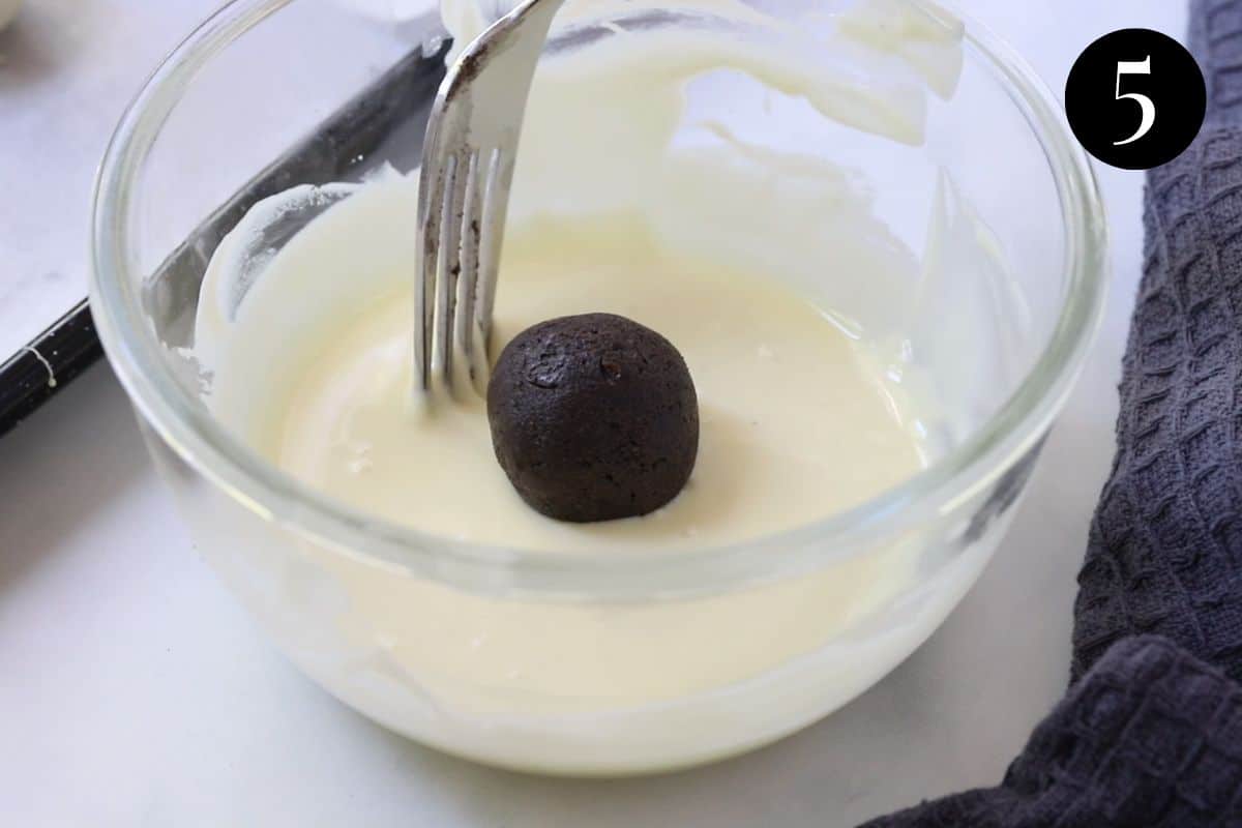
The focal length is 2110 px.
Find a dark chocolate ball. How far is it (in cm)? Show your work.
Location: (594, 417)
Edge pixels: (504, 350), (683, 486)
Size in pixels = √((683 - 504)² + (486 - 350)²) = 225 px
Actual size ≈ 3.4 cm
Distance from the camera = focal length × actual size / size in pixels = 2110 × 3.4 / 225 = 31.9 cm
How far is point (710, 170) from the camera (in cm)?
37.9
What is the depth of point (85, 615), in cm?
32.8
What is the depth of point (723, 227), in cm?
38.1
